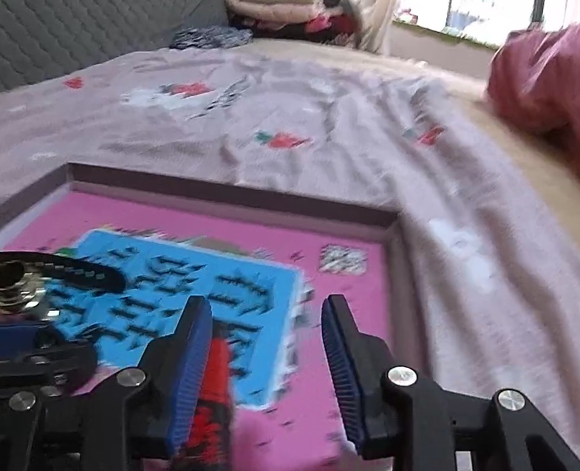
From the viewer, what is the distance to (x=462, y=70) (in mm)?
2476

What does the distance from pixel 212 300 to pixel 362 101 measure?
1.772ft

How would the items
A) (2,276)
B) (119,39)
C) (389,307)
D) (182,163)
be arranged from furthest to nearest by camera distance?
1. (119,39)
2. (182,163)
3. (389,307)
4. (2,276)

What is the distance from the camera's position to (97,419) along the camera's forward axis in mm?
62

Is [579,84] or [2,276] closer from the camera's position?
[2,276]

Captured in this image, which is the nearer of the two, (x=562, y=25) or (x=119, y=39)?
(x=119, y=39)

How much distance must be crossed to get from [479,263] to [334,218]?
0.460 feet

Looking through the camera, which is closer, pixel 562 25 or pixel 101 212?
pixel 101 212

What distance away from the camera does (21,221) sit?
250 mm

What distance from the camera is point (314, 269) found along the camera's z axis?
25.7cm

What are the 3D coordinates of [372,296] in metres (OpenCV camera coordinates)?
(0.054, 0.040, 0.238)

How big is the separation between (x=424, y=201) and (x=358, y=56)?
1331 millimetres

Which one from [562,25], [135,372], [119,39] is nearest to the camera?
[135,372]

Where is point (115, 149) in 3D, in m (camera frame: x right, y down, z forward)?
(-0.209, -0.101, 0.402)

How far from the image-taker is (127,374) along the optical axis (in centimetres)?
7.7

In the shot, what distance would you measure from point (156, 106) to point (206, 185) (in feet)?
1.103

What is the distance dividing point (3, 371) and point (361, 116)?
58.4cm

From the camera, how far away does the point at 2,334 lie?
0.419 feet

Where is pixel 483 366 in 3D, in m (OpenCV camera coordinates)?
(0.115, 0.079, 0.192)

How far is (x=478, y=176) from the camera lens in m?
0.411

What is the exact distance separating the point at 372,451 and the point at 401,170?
1.330 ft

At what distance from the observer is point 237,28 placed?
67.05 inches

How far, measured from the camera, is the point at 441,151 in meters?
0.495
